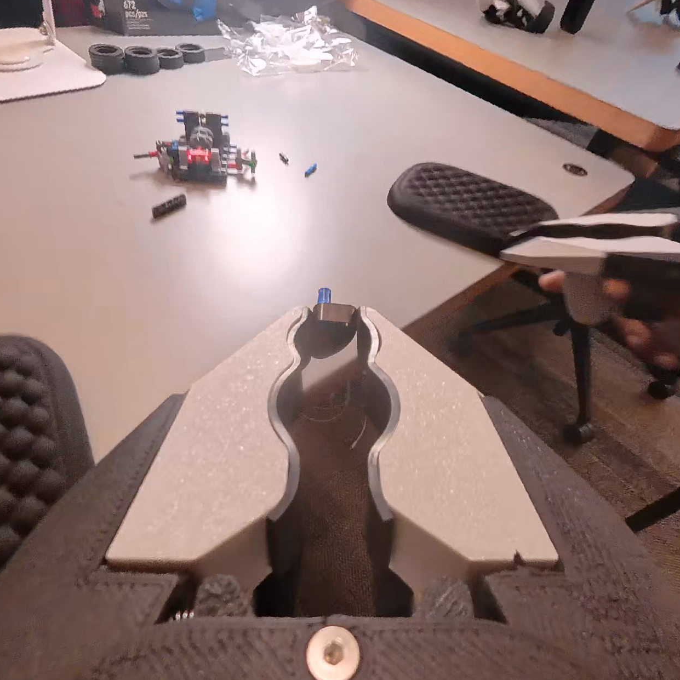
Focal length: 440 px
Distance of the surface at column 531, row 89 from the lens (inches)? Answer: 27.1in
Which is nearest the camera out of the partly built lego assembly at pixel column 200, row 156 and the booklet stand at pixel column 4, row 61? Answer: the partly built lego assembly
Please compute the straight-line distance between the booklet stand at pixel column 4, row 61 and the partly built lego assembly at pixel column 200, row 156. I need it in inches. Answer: 13.7in
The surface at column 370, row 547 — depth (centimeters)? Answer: 94.3cm
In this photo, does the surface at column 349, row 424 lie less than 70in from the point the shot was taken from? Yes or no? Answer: yes
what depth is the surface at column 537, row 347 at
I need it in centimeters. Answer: 142.9cm
